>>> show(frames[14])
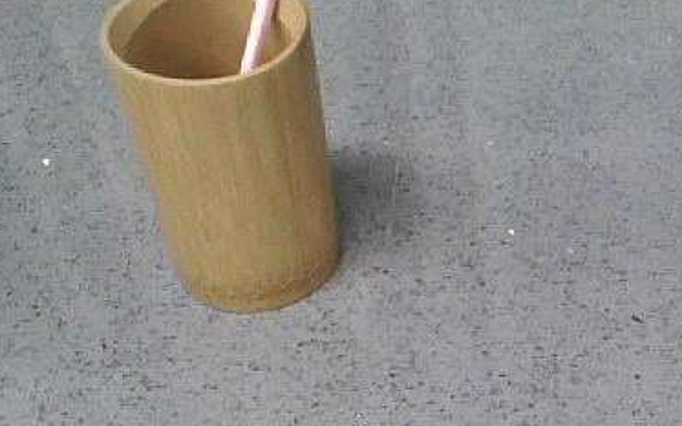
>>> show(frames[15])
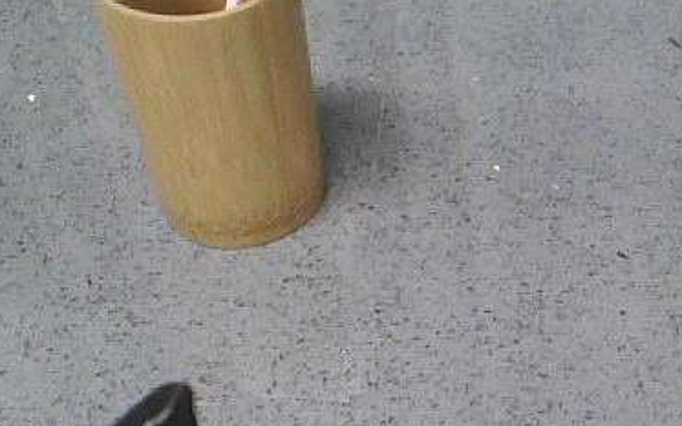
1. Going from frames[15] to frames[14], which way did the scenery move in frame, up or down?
down
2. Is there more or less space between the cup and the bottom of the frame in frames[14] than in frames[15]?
less
